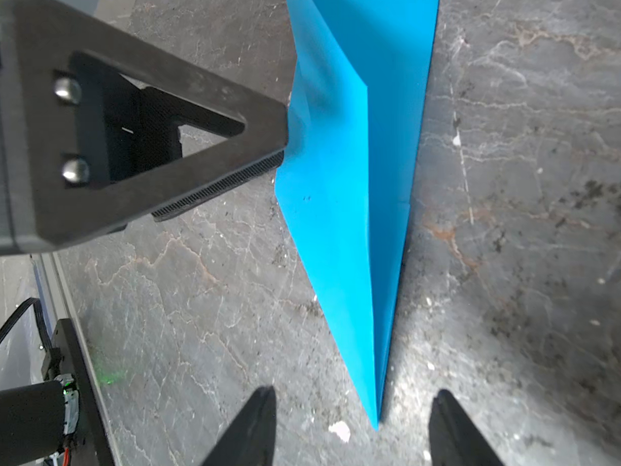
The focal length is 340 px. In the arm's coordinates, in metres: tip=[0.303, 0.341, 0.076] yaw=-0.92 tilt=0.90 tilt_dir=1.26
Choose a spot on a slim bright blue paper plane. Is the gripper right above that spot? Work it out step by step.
Slim bright blue paper plane: at (365, 33)
Where the gripper would land: (436, 365)
Offset right in the picture ≈ -0.025 m
Offset up in the picture ≈ 0.154 m
Picture right, in the arm's axes = (cos(yaw), sin(yaw)) = (cos(-0.92), sin(-0.92)) = (0.606, -0.796)
Picture up, in the arm's axes = (-sin(yaw), cos(yaw)) = (0.796, 0.606)
Move = offset right * picture right + offset up * picture up = -0.025 * (0.606, -0.796) + 0.154 * (0.796, 0.606) = (0.107, 0.113) m
Goal = tip + move = (0.303, 0.341) + (0.107, 0.113) = (0.410, 0.454) m
Distance to move = sqrt(0.107^2 + 0.113^2) = 0.156 m
Lined up (within 0.02 m)? 0.156 >= 0.02, so no
